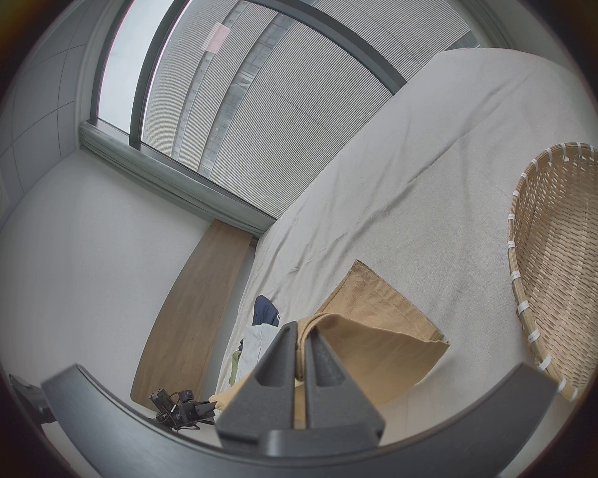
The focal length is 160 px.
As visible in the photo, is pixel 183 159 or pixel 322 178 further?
pixel 183 159

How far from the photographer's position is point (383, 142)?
51.2cm

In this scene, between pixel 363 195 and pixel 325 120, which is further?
pixel 325 120

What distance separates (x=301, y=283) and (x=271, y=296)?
222 mm

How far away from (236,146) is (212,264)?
90.5 cm

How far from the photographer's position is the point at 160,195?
1185mm

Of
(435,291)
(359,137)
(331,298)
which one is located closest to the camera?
(435,291)

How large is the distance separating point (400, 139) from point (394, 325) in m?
0.547

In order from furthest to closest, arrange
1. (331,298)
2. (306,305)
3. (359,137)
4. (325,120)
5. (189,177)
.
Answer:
(189,177), (325,120), (359,137), (306,305), (331,298)

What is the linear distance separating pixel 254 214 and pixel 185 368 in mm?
1224

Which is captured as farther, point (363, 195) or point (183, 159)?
point (183, 159)

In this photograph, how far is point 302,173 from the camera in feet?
3.706

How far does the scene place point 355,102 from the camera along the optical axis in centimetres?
77.2

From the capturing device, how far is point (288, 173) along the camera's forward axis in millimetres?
1146

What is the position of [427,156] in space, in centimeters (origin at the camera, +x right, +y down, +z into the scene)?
(32.4, -21.1, 30.9)

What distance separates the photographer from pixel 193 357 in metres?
0.727

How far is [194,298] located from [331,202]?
104.0 centimetres

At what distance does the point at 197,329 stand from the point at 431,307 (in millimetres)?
1154

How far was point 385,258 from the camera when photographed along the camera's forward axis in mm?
313

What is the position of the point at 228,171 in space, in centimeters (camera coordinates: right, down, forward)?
(-56.2, -55.9, 118.5)

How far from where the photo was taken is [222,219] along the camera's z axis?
135.3 centimetres

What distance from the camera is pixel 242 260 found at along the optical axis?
129.1cm

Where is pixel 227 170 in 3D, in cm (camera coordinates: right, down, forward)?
(-57.4, -56.4, 118.1)
